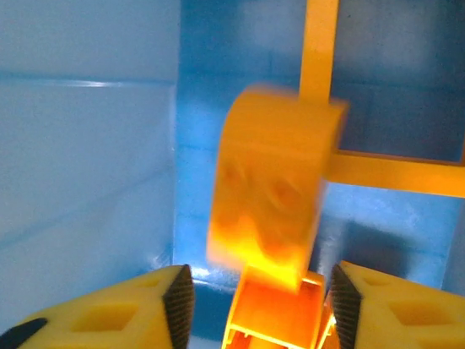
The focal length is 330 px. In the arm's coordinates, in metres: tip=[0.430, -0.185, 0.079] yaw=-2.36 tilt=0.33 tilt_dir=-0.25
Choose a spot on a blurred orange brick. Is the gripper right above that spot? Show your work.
Blurred orange brick: at (270, 202)
Spot straight below the gripper: (266, 269)
Error right in the image ≈ 0.001 m
Error up in the image ≈ 0.021 m
Image right, in the arm's axes = (cos(yaw), sin(yaw)) = (cos(-2.36), sin(-2.36)) = (-0.710, -0.704)
Image up, in the arm's axes = (-sin(yaw), cos(yaw)) = (0.704, -0.710)
Move = error right × image right + error up × image up = 0.001 × (-0.710, -0.704) + 0.021 × (0.704, -0.710) = (0.014, -0.016) m
Target = tip + move = (0.430, -0.185) + (0.014, -0.016) = (0.444, -0.201) m
Length of the move = √(0.014² + (-0.016)²) = 0.021 m
Lined up (within 0.02 m)? 0.021 ≥ 0.02, so no
